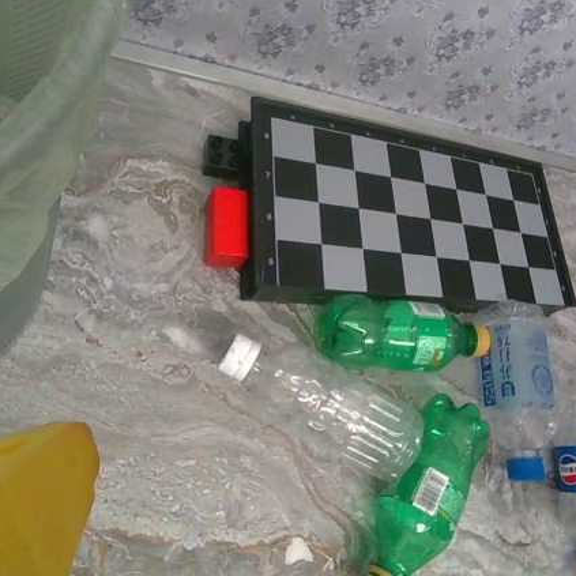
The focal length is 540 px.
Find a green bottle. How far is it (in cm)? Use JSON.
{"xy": [418, 511], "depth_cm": 38.7}
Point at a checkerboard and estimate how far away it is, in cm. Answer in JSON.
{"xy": [369, 209], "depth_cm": 49.3}
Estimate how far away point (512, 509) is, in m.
0.488
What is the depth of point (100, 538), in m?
0.340
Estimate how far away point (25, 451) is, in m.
0.078
